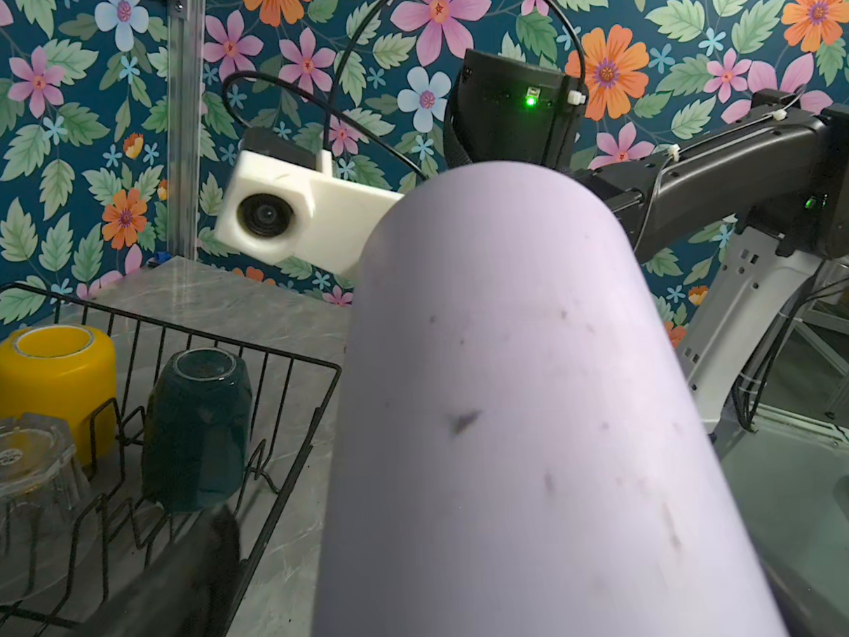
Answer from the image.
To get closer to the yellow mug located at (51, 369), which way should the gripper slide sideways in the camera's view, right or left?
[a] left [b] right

[a] left

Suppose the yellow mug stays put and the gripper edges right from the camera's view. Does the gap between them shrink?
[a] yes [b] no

[b] no

